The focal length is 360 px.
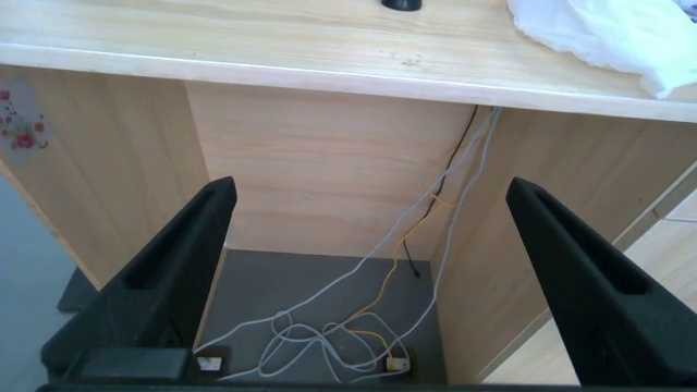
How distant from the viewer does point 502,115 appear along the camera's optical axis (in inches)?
33.83

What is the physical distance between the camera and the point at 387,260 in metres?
1.328

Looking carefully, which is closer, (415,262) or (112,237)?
(112,237)

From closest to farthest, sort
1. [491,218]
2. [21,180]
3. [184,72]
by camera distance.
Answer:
[184,72], [21,180], [491,218]

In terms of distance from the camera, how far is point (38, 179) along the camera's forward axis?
1.546ft

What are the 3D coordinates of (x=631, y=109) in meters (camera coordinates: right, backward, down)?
(0.255, -0.332, -0.086)

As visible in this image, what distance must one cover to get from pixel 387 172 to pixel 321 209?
0.819ft

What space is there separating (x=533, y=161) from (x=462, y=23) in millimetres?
394

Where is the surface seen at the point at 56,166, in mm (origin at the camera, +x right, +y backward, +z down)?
(-402, -497, -53)

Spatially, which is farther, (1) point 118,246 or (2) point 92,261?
(1) point 118,246

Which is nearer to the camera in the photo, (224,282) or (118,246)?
(118,246)

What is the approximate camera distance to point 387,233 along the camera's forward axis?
1.240 metres

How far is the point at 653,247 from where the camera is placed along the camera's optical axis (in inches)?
19.55

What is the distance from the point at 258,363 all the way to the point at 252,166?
1.898 ft

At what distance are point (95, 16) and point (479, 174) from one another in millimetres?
846

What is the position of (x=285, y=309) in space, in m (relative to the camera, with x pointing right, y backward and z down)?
(-0.208, -1.188, 0.342)

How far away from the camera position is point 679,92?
1.098 ft

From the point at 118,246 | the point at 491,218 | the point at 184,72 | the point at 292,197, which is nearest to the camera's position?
the point at 184,72

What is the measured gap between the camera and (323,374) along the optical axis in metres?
1.078

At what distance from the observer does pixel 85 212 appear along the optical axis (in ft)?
1.844

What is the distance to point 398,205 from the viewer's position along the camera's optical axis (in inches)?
44.89

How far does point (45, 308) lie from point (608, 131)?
1442 mm

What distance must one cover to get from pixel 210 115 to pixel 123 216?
1.178ft
